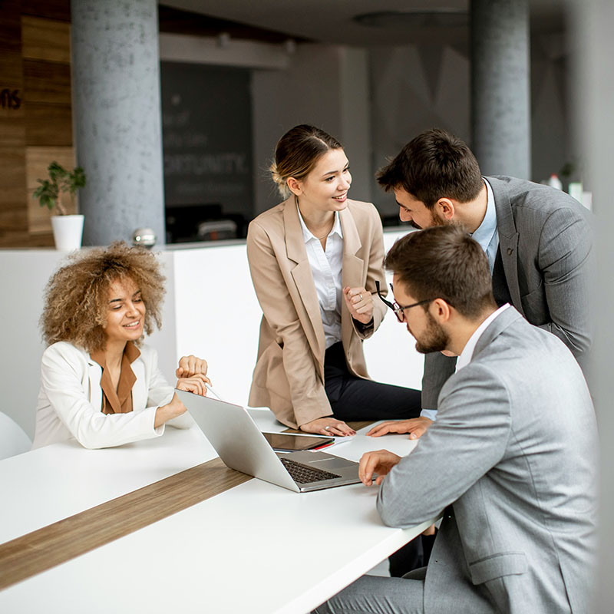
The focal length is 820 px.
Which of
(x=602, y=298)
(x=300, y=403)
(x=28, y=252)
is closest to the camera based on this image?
(x=602, y=298)

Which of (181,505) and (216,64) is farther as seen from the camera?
(216,64)

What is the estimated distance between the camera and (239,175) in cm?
1172

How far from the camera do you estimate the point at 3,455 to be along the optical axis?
2572mm

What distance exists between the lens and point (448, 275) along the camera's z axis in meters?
1.77

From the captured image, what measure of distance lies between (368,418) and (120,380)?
2.66 ft

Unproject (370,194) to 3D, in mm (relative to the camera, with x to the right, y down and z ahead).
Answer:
(951, -1689, 12266)

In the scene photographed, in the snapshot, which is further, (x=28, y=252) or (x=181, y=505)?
(x=28, y=252)

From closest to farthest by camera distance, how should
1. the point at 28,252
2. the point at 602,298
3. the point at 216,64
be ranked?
the point at 602,298, the point at 28,252, the point at 216,64

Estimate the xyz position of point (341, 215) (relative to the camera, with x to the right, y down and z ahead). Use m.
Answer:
(0.12, -0.31, 2.80)

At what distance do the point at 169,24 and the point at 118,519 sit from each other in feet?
28.8

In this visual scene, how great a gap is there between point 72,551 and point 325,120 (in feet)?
34.4

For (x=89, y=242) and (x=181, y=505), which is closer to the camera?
(x=181, y=505)

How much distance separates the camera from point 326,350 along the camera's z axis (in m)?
2.82

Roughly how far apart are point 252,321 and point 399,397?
1.96m

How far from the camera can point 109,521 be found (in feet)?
5.81

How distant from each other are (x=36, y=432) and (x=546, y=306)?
1.62 meters

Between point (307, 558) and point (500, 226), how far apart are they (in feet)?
3.91

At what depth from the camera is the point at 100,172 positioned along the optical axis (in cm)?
441

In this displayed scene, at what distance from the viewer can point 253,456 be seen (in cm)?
198

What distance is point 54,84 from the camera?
23.0 feet

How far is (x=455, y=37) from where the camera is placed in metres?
11.1

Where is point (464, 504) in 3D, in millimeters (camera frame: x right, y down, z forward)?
(323, 404, 1670)
